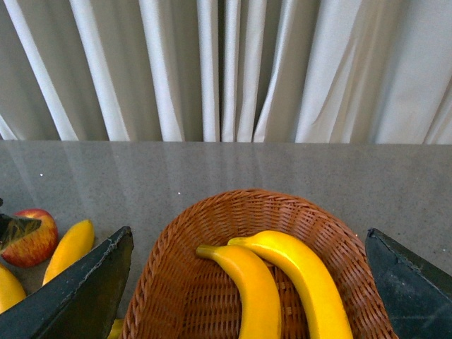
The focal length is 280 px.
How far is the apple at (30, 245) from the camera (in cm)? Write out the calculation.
Physical size ≈ 7.8 cm
Edge pixels: (23, 267), (42, 210)
Size in pixels = sqrt((42 - 23)^2 + (267 - 210)^2) = 60 px
Depth = focal length * physical size / size in pixels = 280 * 7.8 / 60 = 36.4 cm
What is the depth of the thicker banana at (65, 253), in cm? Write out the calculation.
Physical size ≈ 8.7 cm
Edge pixels: (44, 275), (92, 226)
Size in pixels = sqrt((92 - 44)^2 + (275 - 226)^2) = 69 px
Depth = focal length * physical size / size in pixels = 280 * 8.7 / 69 = 35.3 cm
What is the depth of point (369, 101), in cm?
61.4
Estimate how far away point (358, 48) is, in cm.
51.9
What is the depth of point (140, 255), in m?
0.387
